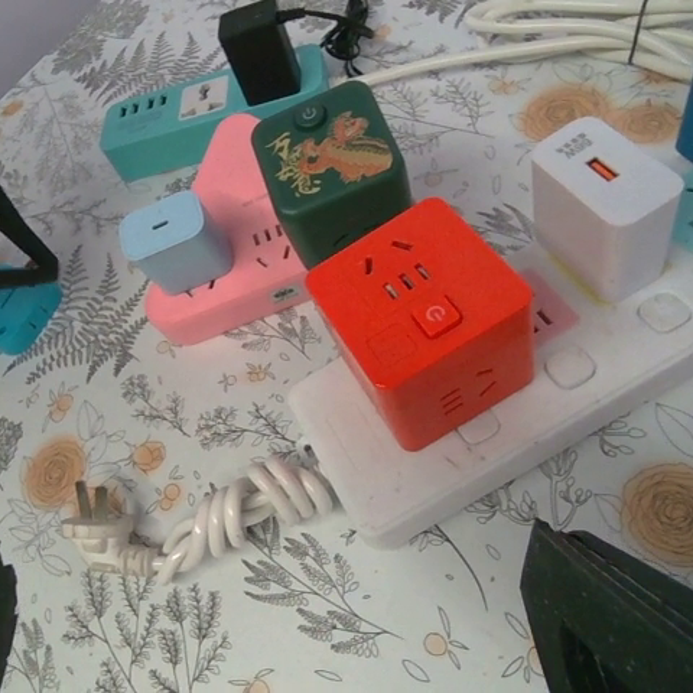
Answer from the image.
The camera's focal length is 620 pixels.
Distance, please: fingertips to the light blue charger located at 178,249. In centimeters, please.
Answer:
21.7 centimeters
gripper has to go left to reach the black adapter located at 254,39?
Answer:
yep
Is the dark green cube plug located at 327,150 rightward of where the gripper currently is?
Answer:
yep
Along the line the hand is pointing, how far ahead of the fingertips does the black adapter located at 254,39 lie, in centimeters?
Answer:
31.4 centimeters
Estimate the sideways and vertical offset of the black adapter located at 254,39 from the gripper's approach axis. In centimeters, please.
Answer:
left by 1.8 centimeters and up by 8.1 centimeters
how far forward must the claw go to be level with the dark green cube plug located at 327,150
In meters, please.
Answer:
0.197 meters
